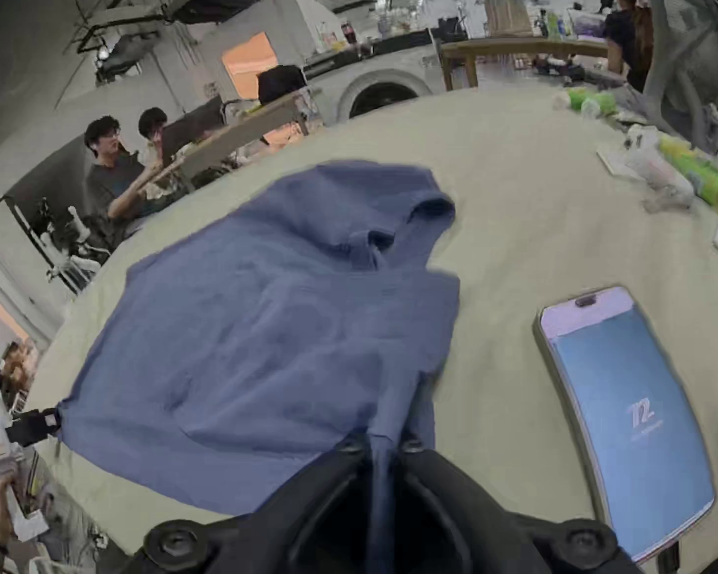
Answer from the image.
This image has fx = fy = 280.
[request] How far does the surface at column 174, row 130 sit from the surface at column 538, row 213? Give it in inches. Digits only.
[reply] 63.7
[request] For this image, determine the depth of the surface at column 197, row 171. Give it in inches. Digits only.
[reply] 47.4
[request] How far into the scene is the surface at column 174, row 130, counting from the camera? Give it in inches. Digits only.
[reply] 44.0
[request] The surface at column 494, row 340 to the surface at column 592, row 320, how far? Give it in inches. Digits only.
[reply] 2.7
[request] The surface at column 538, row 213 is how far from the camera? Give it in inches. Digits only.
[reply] 9.0
